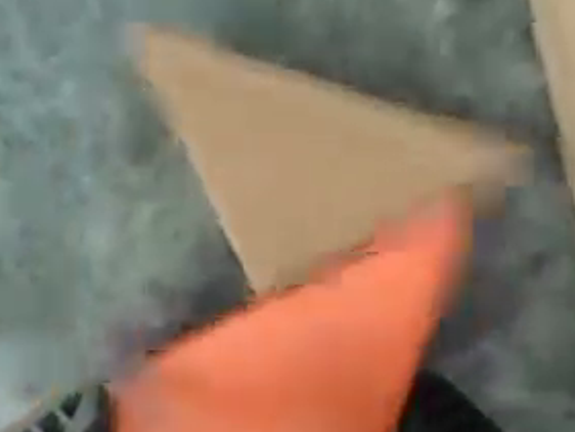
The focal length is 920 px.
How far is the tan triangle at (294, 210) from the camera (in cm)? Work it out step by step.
Real size ≈ 2.6 cm
Opposite edges: (270, 288), (335, 83)
Size in pixels = √((335 − 270)² + (288 − 83)²) = 215 px
Depth = focal length × real size ÷ size in pixels = 920 × 2.6 ÷ 215 = 11.1 cm
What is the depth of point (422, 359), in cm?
12.2
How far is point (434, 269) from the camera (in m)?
0.108
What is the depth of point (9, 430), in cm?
10.9
